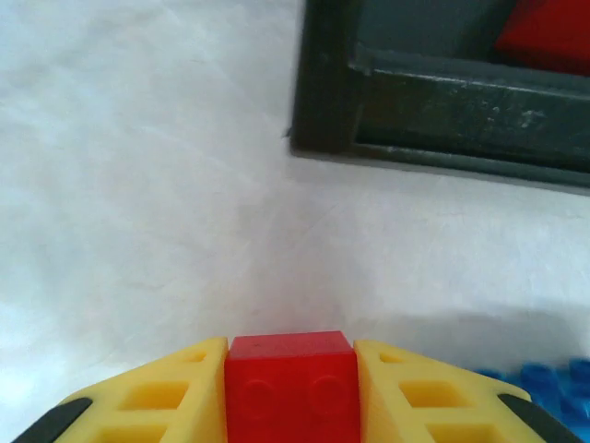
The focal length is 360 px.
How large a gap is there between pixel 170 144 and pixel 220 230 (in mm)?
32

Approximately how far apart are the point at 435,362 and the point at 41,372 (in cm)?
11.9

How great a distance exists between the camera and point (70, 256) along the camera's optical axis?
0.116 m

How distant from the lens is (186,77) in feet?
0.384

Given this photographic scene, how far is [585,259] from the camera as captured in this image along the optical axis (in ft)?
0.392

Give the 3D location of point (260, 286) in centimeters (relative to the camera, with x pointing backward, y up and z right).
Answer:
(-11.7, -2.1, -0.9)

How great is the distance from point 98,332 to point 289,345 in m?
0.066

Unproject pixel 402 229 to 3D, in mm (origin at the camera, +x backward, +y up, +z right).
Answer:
(-118, -2, 37)

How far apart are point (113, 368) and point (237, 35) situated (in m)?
0.116

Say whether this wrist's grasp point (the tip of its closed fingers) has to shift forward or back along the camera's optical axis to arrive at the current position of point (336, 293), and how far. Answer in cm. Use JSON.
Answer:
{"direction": "forward", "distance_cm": 2.5}

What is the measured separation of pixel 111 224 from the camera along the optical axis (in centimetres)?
11.7

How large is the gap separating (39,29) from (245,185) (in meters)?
0.084

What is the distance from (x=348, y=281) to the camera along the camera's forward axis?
0.387 feet

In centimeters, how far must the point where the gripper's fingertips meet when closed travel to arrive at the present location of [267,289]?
2.9

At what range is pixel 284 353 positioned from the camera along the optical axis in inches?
3.28

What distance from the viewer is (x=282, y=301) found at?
118mm

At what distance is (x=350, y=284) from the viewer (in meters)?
0.118

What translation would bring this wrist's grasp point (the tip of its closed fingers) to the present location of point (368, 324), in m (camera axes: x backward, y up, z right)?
(-0.025, 0.002, 0.025)

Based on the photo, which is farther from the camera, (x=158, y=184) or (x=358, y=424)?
(x=158, y=184)

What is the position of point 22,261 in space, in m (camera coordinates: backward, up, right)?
(-0.116, -0.013, -0.086)

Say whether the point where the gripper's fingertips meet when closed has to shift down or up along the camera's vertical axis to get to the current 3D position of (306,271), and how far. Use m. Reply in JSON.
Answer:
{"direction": "up", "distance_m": 0.019}

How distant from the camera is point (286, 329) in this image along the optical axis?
0.386 ft

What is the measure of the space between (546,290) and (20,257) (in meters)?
0.173

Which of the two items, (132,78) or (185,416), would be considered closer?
(185,416)

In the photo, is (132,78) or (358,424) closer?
(358,424)
